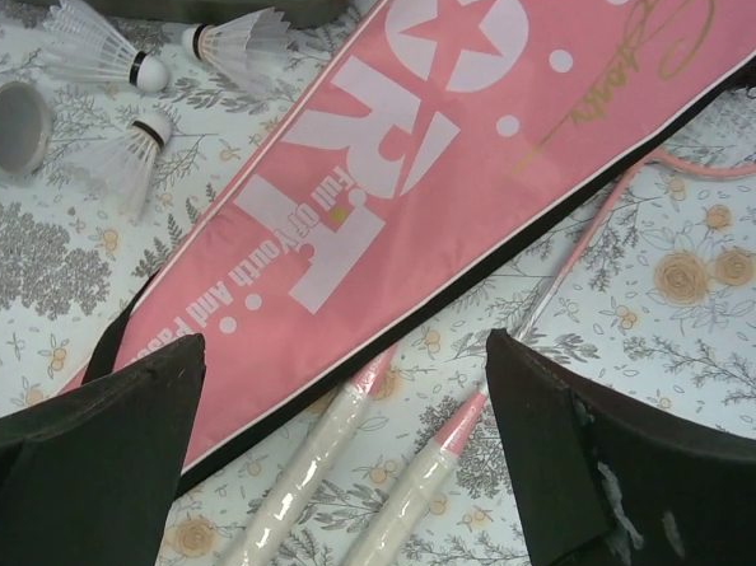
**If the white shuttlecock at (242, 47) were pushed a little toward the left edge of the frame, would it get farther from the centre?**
yes

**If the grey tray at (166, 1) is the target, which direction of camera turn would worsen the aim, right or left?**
right

